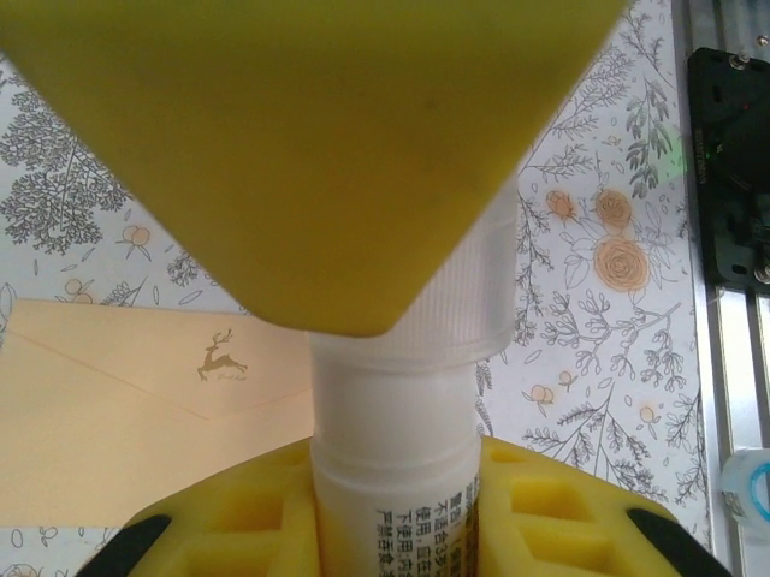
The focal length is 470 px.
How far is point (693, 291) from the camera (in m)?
0.312
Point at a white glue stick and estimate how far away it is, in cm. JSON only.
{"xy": [391, 482], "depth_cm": 5.9}
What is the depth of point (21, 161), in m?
0.272
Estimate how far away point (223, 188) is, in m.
0.031
